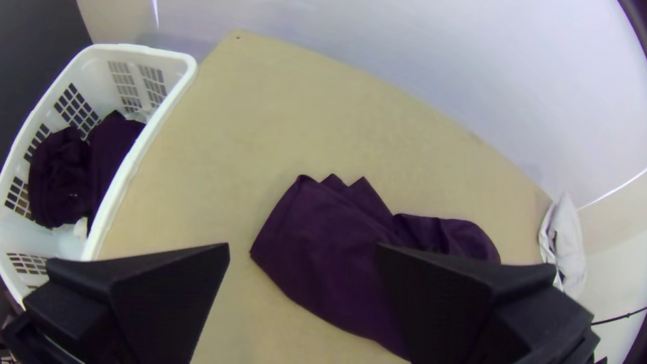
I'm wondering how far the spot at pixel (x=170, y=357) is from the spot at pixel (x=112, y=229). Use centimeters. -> I'd say 29.5 cm.
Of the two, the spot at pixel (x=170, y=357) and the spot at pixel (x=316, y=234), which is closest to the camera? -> The spot at pixel (x=170, y=357) is the nearer one.
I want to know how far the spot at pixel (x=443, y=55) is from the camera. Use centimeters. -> It's 47.8 cm away.
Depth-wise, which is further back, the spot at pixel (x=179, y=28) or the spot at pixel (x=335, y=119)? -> I think the spot at pixel (x=179, y=28).
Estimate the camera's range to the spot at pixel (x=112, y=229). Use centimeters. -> 23.2 cm or so.
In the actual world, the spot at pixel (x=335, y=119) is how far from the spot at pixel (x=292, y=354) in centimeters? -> About 35.3 cm.
